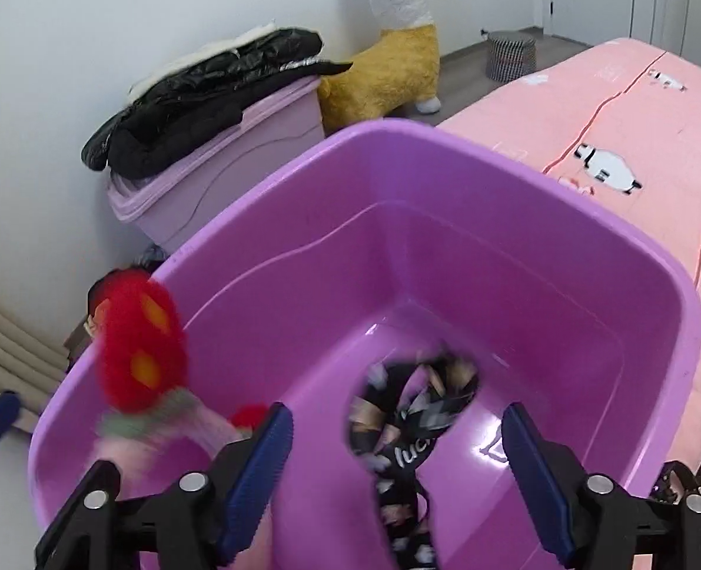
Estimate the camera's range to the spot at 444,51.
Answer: 184.1 cm
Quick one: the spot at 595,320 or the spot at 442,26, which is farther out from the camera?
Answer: the spot at 442,26
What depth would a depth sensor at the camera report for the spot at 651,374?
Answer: 12.3 cm
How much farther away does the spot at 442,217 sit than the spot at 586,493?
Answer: 19.9 cm
